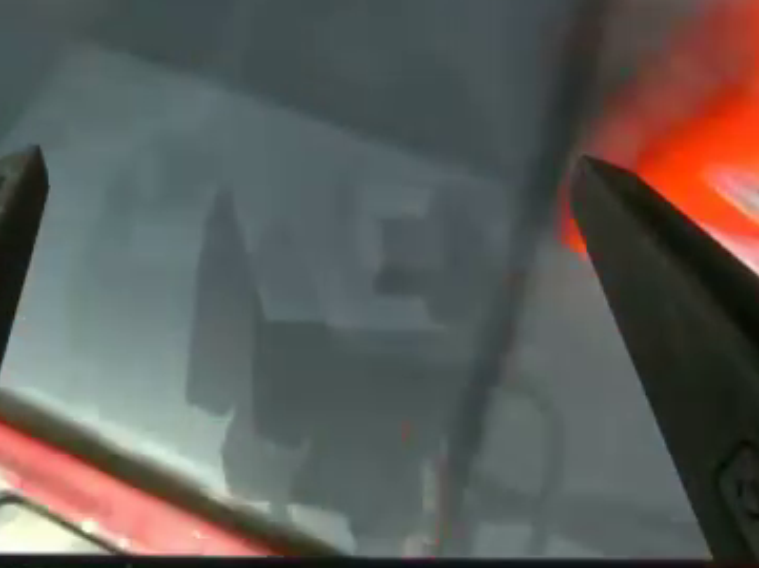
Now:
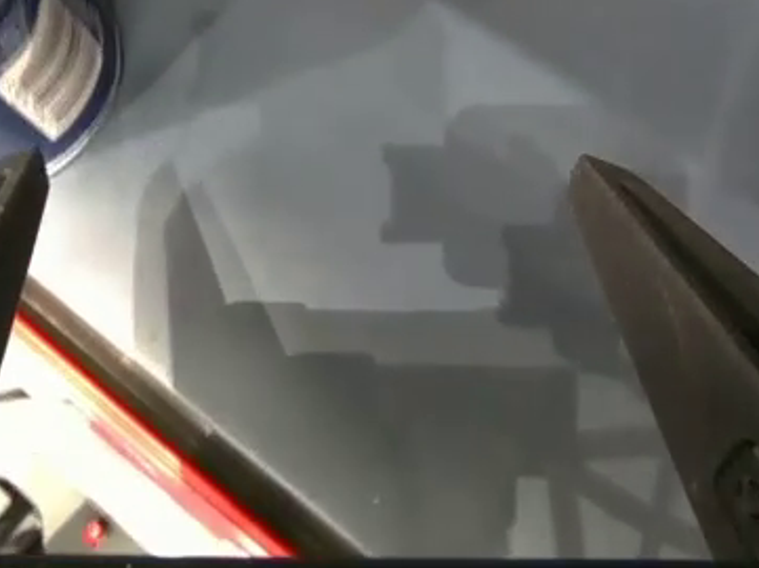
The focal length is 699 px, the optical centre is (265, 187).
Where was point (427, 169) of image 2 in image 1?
[51, 138]
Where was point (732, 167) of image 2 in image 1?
[261, 88]
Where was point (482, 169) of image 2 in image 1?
[90, 129]
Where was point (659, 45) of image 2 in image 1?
[205, 22]
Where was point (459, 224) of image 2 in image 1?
[76, 169]
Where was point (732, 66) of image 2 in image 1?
[255, 24]
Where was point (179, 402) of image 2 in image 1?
out of view
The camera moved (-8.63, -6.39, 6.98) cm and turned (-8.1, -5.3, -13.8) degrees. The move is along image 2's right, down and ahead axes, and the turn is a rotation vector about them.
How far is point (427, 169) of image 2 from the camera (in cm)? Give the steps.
In image 1: (51, 138)
Lens distortion: small
With the camera's turn undone = (51, 138) rotated by (8.1, 5.3, 13.8) degrees = (145, -2)
Disparity in x = 145 − 427 = -282 px
Pixels from centre = 145 − 265 = -120 px
Depth = (focal length × move right − pixels from centre × move ahead) ÷ disparity = (699 × (-8.63) − (-120) × 6.98) ÷ (-282) = (-6032.37 − (-837.6)) ÷ (-282) = -5194.77 ÷ (-282) = 18.4 cm
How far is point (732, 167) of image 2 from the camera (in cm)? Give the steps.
In image 1: (261, 88)
Lens distortion: small
With the camera's turn undone = (261, 88) rotated by (8.1, 5.3, 13.8) degrees = (363, -6)
Disparity in x = 363 − 732 = -369 px
Pixels from centre = 363 − 265 = 98 px
Depth = (focal length × move right − pixels from centre × move ahead) ÷ disparity = (699 × (-8.63) − 98 × 6.98) ÷ (-369) = (-6032.37 − 684.04) ÷ (-369) = -6716.41 ÷ (-369) = 18.2 cm
